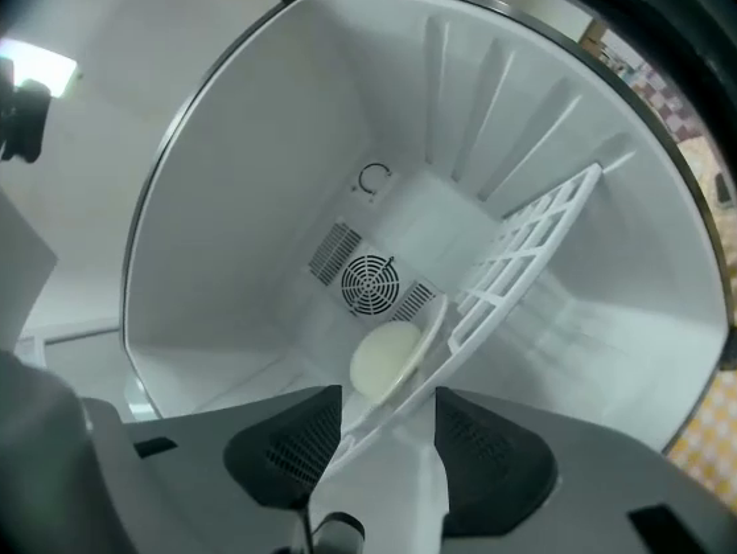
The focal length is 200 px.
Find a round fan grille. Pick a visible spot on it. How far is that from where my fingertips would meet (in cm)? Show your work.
Where the fingertips would meet: at (369, 386), depth: about 10.7 cm
Round fan grille: at (365, 280), depth: about 27.4 cm
Ahead = object depth - fingertip depth = 27.4 - 10.7 = 16.7 cm
Right of the fingertips: about -1.6 cm
Down from the fingertips: about -6.9 cm
Total distance = sqrt(ahead^2 + right^2 + down^2) = sqrt(16.7^2 + (-1.6)^2 + (-6.9)^2) = 18.1 cm
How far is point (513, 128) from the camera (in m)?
0.101
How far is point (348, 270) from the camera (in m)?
0.279
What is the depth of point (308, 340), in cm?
30.5
